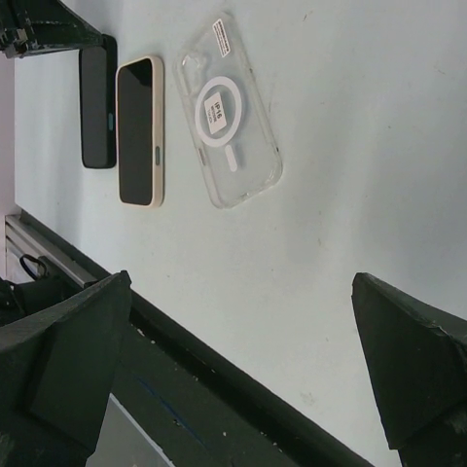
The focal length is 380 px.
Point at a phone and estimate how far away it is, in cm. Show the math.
Pixel: (141, 77)
Opposite edges: (140, 59), (140, 204)
Size in pixels = 204 − 59 = 145 px
True size ≈ 14.6 cm
Depth = focal length × true size ÷ size in pixels = 380 × 14.6 ÷ 145 = 38.3 cm
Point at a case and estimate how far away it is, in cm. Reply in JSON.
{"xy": [236, 148], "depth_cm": 30.6}
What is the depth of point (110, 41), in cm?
42.5
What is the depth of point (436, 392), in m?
0.085
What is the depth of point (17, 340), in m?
0.082
